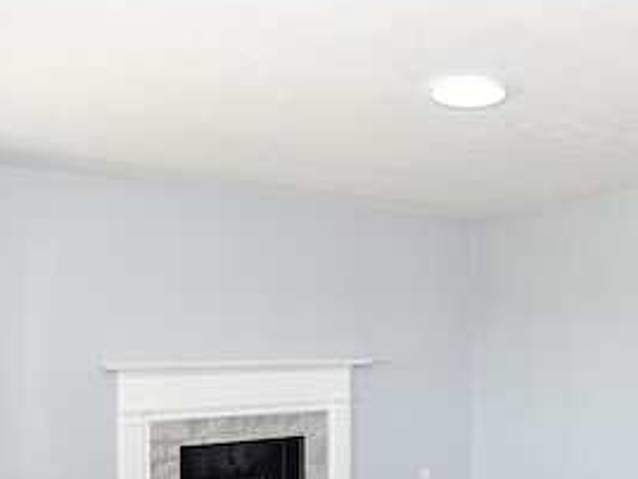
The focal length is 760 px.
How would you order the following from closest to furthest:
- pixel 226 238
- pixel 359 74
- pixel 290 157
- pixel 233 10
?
pixel 233 10, pixel 359 74, pixel 290 157, pixel 226 238

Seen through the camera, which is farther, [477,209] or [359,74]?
[477,209]

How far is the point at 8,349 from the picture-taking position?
4.74 meters

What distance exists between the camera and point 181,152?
4283mm

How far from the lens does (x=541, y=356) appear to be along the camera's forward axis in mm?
5313

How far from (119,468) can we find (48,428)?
1.53ft

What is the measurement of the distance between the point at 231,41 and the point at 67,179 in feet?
8.56

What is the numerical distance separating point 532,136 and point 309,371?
2.60 metres

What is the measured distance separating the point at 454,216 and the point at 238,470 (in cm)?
249

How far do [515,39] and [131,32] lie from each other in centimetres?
121

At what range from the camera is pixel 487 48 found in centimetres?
252

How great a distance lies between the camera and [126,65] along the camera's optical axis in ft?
9.76

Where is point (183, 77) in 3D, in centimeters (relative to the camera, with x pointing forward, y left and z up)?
(306, 46, 58)

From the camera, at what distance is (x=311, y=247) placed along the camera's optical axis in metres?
5.58

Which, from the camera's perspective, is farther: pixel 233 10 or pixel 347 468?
pixel 347 468

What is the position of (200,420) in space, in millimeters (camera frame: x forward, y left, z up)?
(5094, 734, -1187)

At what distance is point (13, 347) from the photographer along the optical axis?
4751 mm

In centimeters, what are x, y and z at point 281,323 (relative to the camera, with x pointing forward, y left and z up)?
(545, 23, -60)

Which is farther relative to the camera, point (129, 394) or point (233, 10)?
point (129, 394)

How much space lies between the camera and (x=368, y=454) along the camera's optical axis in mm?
5608

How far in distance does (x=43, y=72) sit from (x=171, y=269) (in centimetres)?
219

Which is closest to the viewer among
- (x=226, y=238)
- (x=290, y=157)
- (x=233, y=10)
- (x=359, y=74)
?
(x=233, y=10)

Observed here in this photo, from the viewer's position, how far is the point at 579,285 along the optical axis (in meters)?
5.01
